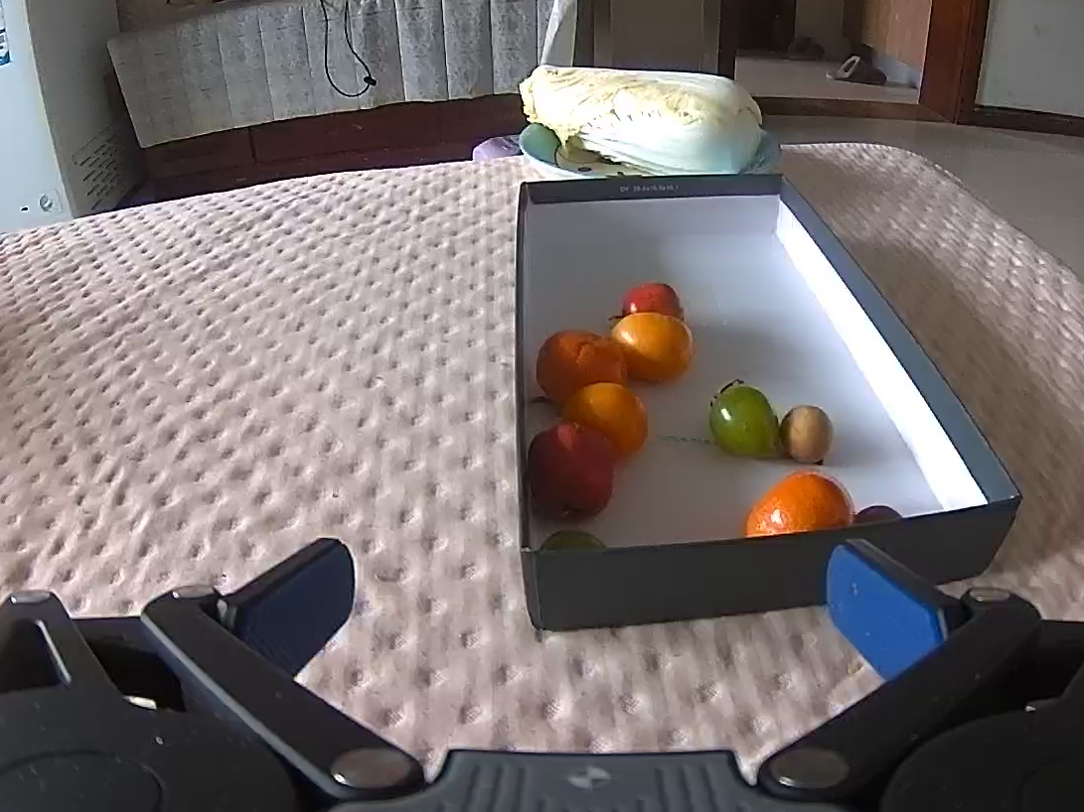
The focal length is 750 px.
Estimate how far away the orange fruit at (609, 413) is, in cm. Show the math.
True size ≈ 3.3 cm
Endpoints: (577, 391), (645, 438)
Size in pixels = √((645 − 577)² + (438 − 391)²) = 83 px
Distance from the camera = focal length × true size / size in pixels = 750 × 3.3 / 83 = 29.8 cm
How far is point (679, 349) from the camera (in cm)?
33.6
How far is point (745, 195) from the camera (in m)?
0.476
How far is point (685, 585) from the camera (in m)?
0.231
